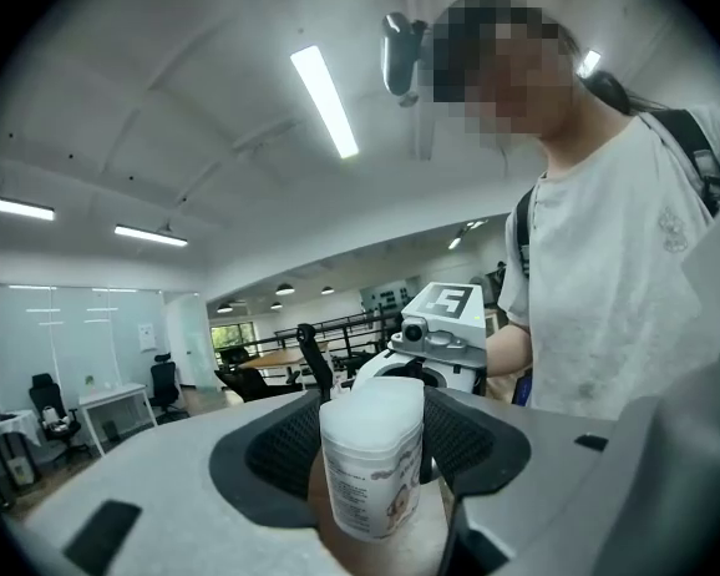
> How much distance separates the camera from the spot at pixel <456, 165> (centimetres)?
about 265.9cm
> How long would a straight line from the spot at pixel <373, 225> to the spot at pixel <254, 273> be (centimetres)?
about 240.4cm
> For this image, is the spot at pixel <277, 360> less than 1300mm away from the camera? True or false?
false
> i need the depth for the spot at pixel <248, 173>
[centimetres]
about 264.9cm
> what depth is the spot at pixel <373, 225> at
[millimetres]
about 2974mm
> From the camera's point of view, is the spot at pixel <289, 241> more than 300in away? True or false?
false
